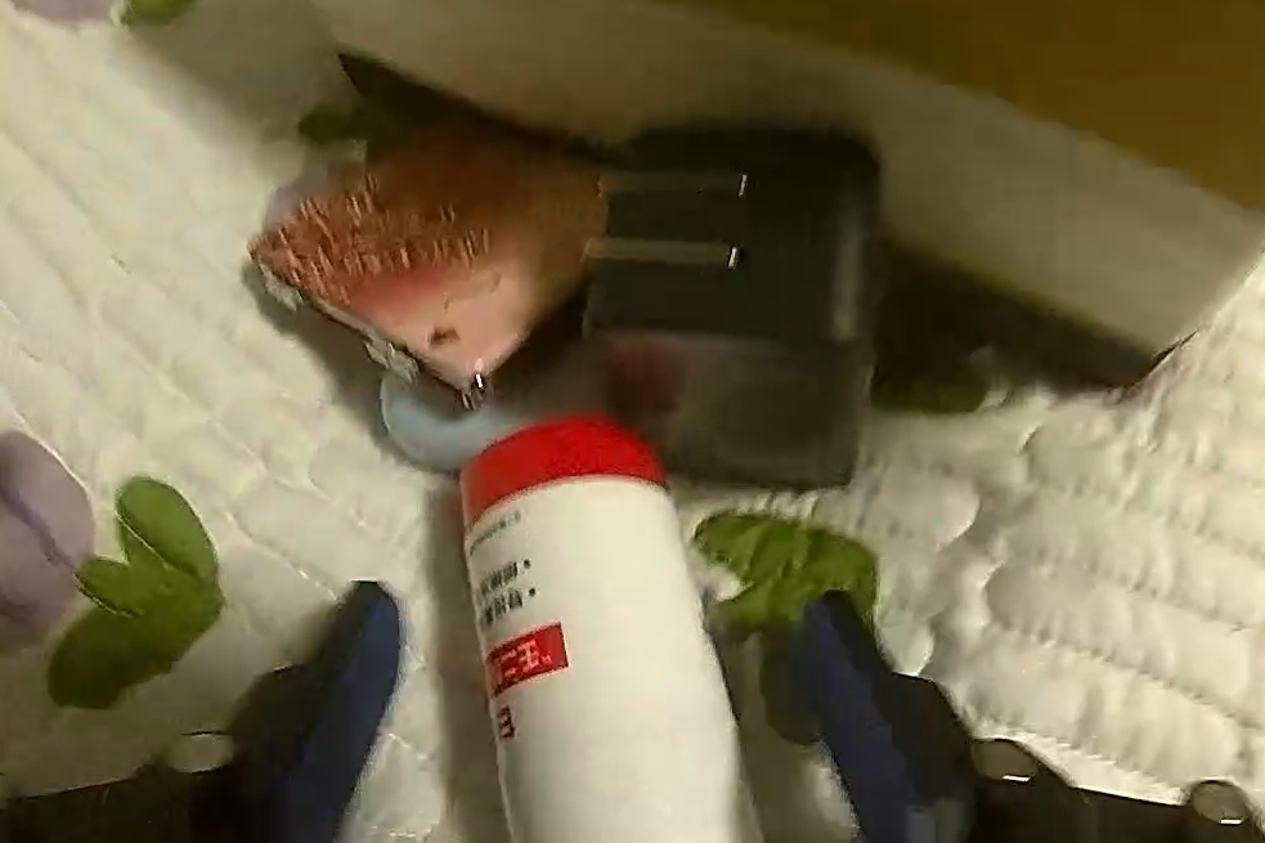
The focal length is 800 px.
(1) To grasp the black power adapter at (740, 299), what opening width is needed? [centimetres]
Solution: 4.0 centimetres.
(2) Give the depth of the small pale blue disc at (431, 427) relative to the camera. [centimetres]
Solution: 14.3 centimetres.
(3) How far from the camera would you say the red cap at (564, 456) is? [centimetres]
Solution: 12.3 centimetres.
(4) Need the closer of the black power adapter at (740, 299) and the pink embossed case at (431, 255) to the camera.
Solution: The black power adapter.
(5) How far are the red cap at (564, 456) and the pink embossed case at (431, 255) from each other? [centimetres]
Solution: 4.9 centimetres.
